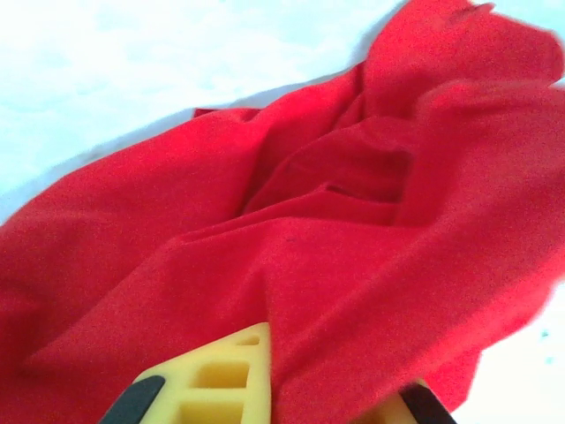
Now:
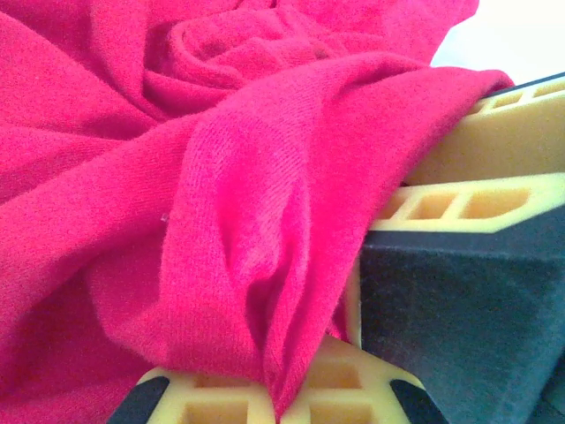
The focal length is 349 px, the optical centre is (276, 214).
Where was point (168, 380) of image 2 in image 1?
on the gripper
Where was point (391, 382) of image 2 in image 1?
on the gripper
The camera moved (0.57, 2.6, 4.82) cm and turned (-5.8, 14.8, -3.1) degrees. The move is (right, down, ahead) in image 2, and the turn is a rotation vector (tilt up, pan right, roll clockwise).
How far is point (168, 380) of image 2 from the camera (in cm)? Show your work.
Match in image 1: it moves with the camera, so can't triangulate
Estimated depth ≈ 6.4 cm
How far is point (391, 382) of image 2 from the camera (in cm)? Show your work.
Match in image 1: it moves with the camera, so can't triangulate
Estimated depth ≈ 6.3 cm
